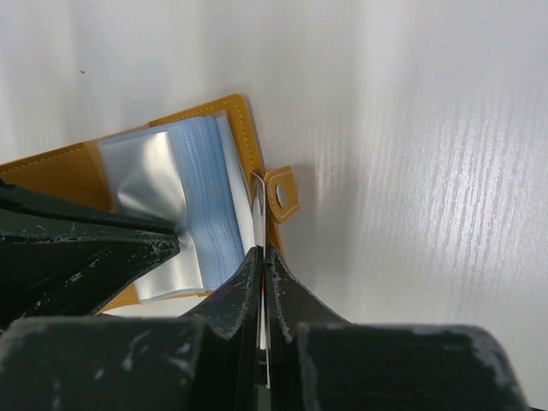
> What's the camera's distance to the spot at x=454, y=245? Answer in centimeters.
Maybe 15.3 cm.
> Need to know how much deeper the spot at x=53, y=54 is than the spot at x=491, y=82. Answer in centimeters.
by 6.5 cm
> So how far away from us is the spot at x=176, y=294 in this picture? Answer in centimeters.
Around 19.4 cm.
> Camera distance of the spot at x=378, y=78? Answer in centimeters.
It's about 15.0 cm away.
